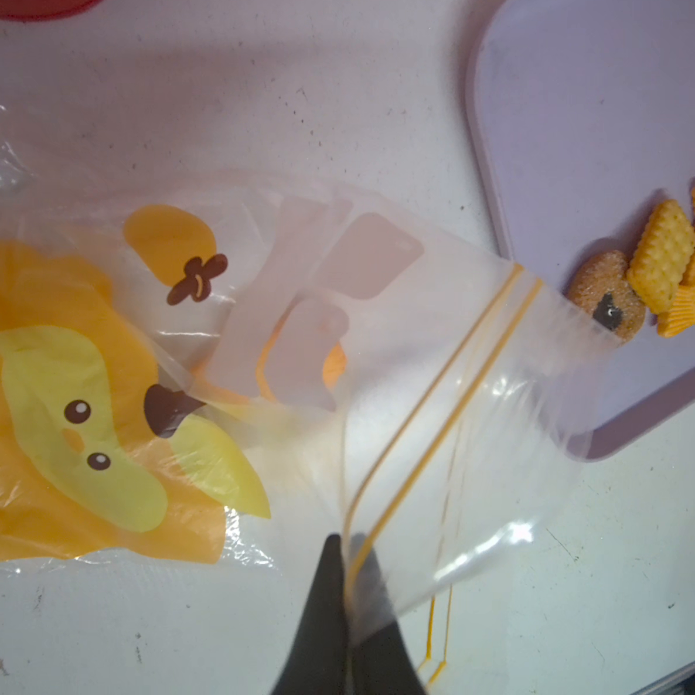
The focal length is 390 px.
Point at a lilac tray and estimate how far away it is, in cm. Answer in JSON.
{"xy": [601, 113], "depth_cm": 18.8}
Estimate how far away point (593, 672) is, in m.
0.304
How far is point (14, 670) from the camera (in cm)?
17.9
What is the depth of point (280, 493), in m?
0.186
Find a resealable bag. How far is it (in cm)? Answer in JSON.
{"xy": [119, 382], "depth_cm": 13.9}
